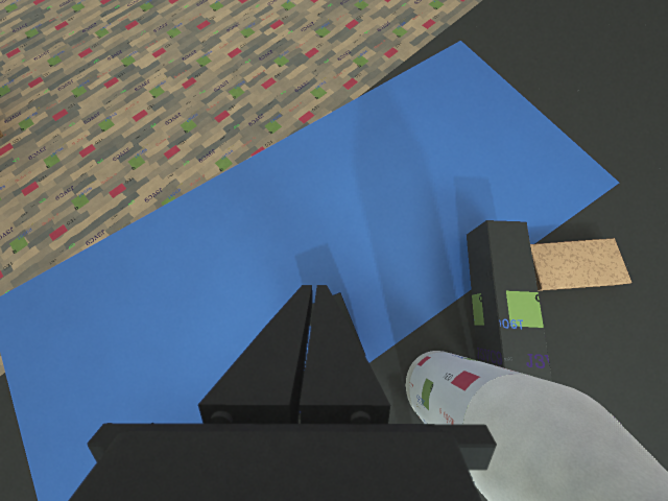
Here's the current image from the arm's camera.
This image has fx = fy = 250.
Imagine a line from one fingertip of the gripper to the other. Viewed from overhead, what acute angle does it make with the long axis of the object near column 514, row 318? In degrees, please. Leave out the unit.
87
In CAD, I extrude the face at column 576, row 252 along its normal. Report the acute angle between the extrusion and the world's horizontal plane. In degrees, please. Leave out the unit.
90
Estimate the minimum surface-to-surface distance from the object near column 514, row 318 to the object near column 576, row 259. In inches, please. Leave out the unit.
0.8
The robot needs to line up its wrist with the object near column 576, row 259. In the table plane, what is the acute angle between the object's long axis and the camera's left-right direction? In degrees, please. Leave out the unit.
4
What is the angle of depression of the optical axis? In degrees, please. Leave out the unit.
74
